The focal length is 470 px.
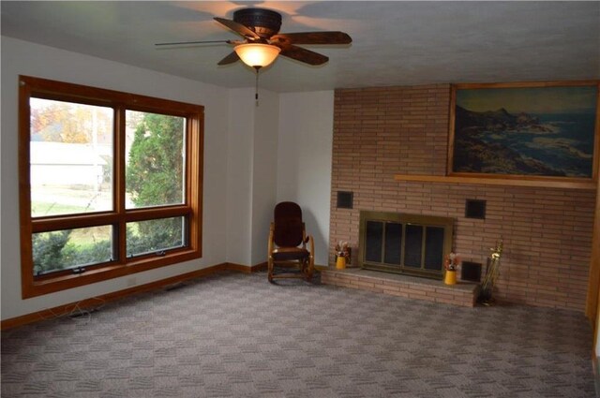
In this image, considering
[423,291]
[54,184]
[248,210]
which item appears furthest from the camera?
[248,210]

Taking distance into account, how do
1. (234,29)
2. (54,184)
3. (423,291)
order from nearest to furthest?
(234,29)
(54,184)
(423,291)

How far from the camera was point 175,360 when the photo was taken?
3.68 meters

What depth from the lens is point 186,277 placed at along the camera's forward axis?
6062mm

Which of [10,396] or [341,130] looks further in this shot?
[341,130]

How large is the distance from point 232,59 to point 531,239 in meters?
4.01

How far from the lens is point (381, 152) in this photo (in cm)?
618

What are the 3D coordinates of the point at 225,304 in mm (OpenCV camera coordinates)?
(-805, 1144, 5078)

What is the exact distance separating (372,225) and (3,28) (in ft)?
14.8

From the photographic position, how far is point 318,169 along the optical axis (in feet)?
22.1

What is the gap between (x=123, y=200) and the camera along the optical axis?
520 centimetres

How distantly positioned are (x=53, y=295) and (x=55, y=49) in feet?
7.62

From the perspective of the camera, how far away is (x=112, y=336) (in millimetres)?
4094

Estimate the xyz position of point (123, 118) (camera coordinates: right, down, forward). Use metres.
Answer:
(-1.93, -0.88, 5.13)

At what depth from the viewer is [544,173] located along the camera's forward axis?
5426 millimetres

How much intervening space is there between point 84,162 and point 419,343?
3.73 meters

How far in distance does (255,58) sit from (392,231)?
3.64 metres

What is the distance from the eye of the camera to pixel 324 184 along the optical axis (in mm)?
6691

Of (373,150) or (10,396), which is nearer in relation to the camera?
(10,396)

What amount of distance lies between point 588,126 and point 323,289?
3524mm

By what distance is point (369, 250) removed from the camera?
20.5ft

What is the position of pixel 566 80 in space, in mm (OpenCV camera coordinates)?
(2946, -1315, 5195)

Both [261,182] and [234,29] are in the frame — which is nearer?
[234,29]
